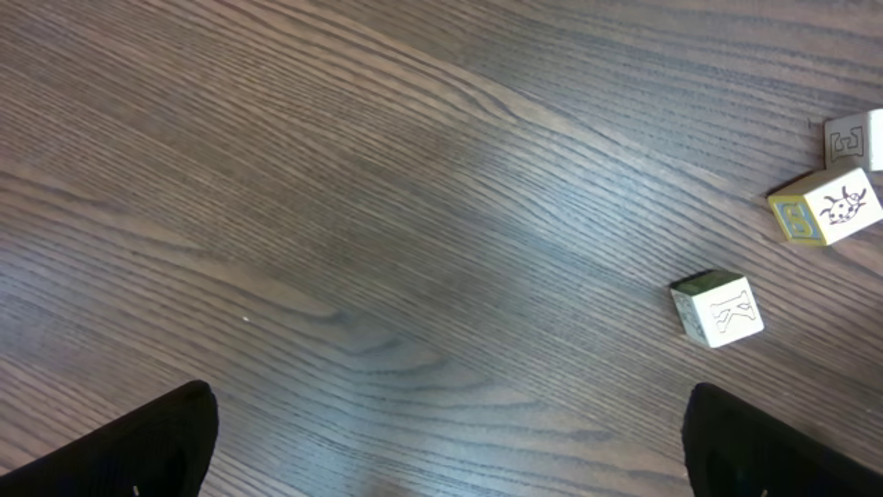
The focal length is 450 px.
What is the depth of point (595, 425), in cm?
27.3
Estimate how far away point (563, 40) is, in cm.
25.6
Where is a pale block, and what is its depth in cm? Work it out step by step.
Position in the image: (853, 131)
Endpoints: (853, 115), (853, 167)
Apparent span = 167 - 115 = 52 px
True span ≈ 2.7 cm
Distance = focal length · true span / apparent span = 450 · 2.7 / 52 = 23.4 cm
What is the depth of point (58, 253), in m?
0.28
